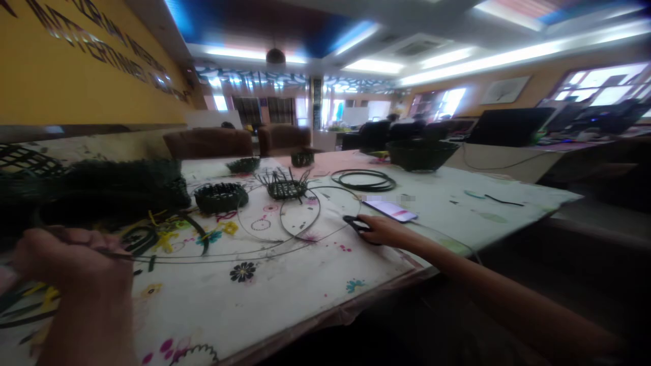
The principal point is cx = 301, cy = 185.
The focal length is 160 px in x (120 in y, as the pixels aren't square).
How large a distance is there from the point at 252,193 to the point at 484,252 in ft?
2.351

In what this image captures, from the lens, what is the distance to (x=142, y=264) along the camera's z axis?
1.152 feet

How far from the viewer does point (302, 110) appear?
5308 mm

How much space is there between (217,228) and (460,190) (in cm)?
93.8

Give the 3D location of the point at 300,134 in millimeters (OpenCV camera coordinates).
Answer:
(-7, -844, 1956)

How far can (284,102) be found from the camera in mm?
5121

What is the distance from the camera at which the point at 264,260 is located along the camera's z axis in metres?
0.354

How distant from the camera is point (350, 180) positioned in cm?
78.0

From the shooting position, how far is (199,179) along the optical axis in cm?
89.1

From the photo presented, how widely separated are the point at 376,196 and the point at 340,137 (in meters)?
3.433

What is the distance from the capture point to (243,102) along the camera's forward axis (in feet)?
15.635

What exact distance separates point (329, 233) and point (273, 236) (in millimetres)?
151

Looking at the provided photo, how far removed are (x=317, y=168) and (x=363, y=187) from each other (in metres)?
0.355

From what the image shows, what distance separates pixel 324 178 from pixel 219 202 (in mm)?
496

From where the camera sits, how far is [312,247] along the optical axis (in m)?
0.379

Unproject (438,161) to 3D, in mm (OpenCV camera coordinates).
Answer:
(717, -170, 826)

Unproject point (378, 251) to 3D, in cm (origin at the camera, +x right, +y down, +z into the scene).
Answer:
(17.7, 19.8, 36.0)

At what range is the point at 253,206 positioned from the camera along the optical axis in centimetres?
56.9
